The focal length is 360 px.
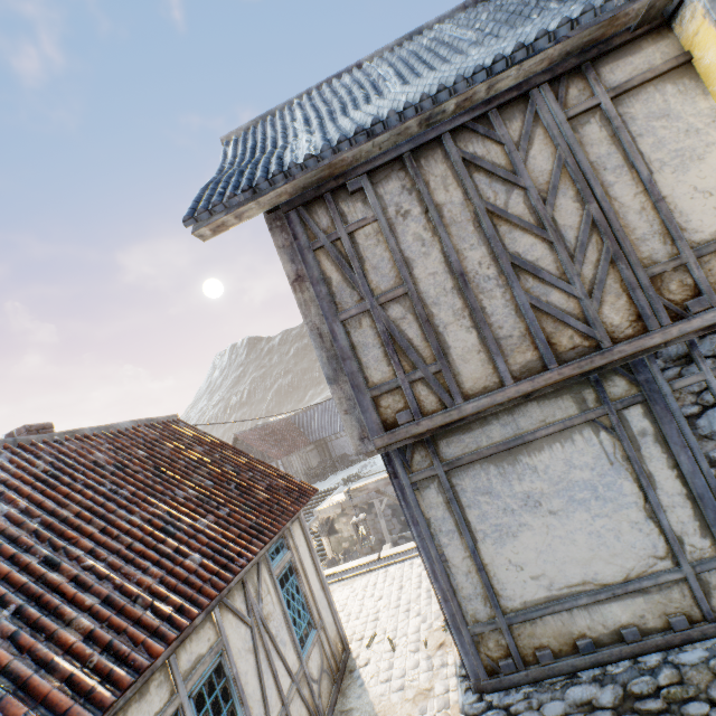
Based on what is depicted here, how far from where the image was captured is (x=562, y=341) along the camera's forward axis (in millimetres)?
3564

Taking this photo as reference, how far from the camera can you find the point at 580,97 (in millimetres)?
3660

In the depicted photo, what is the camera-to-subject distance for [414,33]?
6098 millimetres

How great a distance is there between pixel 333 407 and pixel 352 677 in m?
26.6

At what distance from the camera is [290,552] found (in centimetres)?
657

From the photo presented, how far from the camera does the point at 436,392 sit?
3.73m

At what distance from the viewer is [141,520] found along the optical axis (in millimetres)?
5227

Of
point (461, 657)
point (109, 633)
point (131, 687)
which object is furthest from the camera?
point (461, 657)

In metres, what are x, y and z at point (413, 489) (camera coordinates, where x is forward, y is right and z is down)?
(4.31, 0.67, 1.58)

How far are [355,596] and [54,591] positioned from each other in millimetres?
7315

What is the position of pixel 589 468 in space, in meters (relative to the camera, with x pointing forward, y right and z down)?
(3.98, 2.57, 1.23)

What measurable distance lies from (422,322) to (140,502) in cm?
511

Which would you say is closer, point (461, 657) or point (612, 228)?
point (612, 228)

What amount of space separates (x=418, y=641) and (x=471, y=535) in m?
4.15

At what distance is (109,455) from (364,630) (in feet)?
20.7

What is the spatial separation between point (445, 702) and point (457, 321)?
5675 millimetres

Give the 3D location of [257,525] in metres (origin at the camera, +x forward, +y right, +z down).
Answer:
(6.28, -1.76, 2.93)

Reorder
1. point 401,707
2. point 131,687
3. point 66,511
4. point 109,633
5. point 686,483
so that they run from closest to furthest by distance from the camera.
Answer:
point 131,687 < point 109,633 < point 686,483 < point 66,511 < point 401,707

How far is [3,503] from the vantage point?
453cm

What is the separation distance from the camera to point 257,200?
12.6 feet

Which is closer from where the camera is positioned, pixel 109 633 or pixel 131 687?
pixel 131 687

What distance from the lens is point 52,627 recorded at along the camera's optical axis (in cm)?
332
